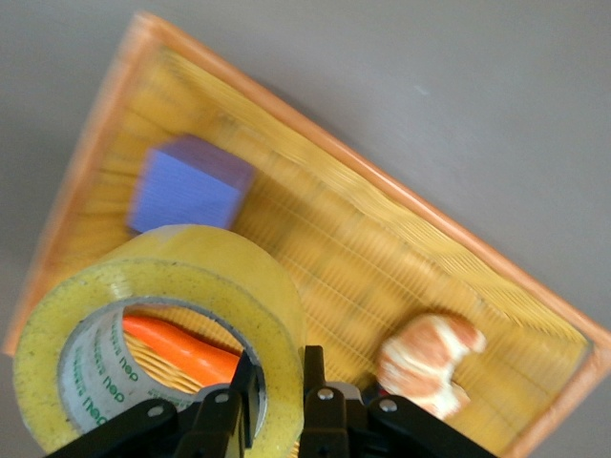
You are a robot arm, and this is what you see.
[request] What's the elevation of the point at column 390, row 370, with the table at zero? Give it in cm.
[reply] Approx. 4.0 cm.
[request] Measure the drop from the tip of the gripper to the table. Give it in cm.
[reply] Approx. 16.2 cm.
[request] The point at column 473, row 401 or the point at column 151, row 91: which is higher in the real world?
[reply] The point at column 151, row 91.
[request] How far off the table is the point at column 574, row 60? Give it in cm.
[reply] Approx. 0.0 cm.
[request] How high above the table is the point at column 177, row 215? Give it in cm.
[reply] Approx. 7.0 cm.
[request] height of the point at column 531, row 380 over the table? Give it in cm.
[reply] Approx. 4.2 cm.
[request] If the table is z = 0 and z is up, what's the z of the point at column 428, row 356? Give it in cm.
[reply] Approx. 4.3 cm.
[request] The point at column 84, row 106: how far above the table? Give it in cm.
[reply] Approx. 0.0 cm.
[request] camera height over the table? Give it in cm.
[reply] Approx. 30.2 cm.
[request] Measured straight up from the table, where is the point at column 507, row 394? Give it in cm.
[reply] Approx. 3.6 cm.
